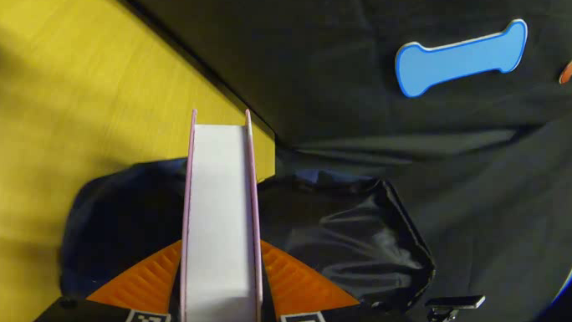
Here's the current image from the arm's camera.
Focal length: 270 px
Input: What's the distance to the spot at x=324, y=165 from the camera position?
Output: 73.9 centimeters
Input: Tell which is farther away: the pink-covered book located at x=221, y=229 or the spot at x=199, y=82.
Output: the spot at x=199, y=82
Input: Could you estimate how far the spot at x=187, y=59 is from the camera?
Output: 42.2 centimeters
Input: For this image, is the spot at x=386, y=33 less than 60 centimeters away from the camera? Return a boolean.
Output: true
